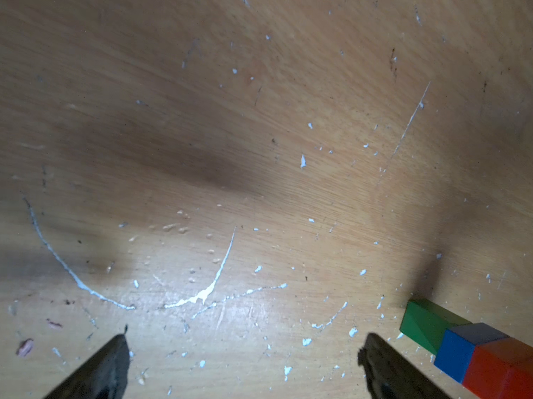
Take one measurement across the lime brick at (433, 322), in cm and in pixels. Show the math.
Real size ≈ 3.9 cm
Opposite edges: (421, 346), (441, 307)
Size in pixels = √((441 − 421)² + (346 − 307)²) = 44 px
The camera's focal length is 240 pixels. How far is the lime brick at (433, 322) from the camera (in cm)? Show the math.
Depth = focal length × real size / size in pixels = 240 × 3.9 / 44 = 21.3 cm
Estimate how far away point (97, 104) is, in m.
0.10
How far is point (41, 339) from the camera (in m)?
0.12
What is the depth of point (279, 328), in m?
0.17
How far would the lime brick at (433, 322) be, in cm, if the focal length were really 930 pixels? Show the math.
Depth = focal length × real size / size in pixels = 930 × 3.9 / 44 = 82.4 cm
